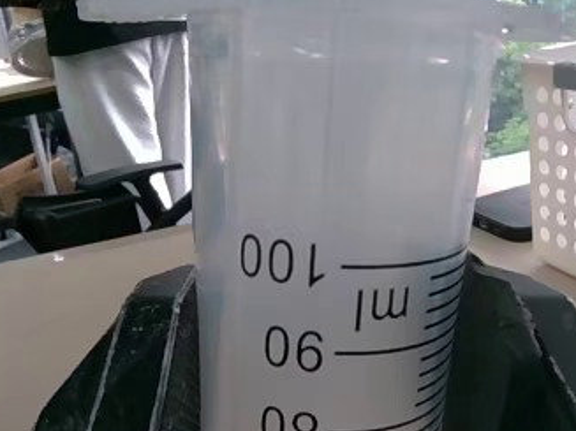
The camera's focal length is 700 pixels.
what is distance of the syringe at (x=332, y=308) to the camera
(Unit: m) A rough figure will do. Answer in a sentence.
From the viewpoint of this photo, the syringe at (x=332, y=308) is 0.08 meters away.

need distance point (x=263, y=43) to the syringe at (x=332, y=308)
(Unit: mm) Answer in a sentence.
Taking depth into account, point (x=263, y=43) and the syringe at (x=332, y=308) are 29 millimeters apart.

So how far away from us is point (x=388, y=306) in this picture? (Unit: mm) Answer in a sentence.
Point (x=388, y=306) appears at a camera distance of 76 millimeters.

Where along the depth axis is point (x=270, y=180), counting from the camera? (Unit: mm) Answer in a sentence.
Along the camera's viewing axis, point (x=270, y=180) is 74 millimeters out.

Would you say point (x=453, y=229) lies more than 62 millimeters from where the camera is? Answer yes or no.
yes

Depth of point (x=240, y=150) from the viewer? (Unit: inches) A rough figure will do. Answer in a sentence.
The camera sees point (x=240, y=150) at a depth of 3 inches.

